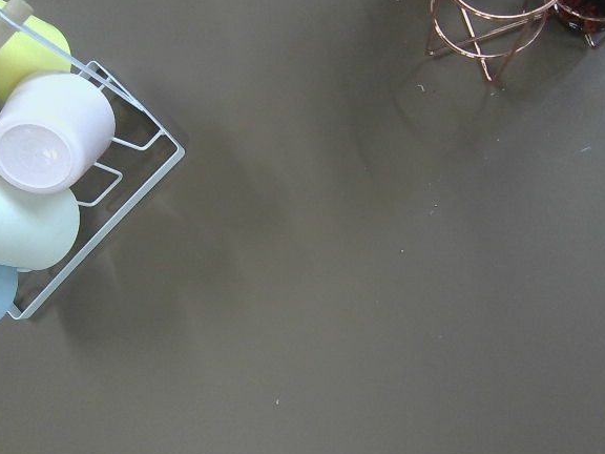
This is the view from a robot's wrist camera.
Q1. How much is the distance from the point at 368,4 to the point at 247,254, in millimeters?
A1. They're about 255 millimeters apart.

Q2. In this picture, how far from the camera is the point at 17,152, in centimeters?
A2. 31.4 centimeters.

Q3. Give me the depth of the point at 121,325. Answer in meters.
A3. 0.461 meters, roughly.

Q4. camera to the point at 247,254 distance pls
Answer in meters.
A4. 0.447 meters from the camera.

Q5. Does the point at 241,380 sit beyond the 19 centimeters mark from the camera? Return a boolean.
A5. true

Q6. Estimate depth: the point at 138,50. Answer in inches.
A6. 19.1 inches, roughly.

